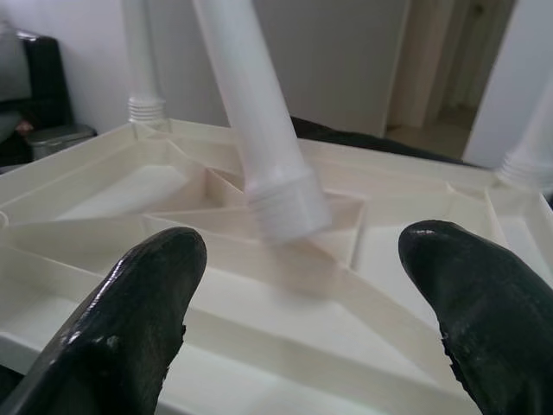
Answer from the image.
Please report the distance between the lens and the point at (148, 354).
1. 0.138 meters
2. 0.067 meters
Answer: 2
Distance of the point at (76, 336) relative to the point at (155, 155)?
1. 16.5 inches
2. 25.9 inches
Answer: 1
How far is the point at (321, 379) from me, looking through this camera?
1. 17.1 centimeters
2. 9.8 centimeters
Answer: 1
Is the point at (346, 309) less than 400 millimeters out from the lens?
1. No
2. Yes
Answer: 2
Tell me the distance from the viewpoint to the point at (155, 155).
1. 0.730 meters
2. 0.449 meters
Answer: 2
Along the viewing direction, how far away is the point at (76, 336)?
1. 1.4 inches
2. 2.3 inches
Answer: 2
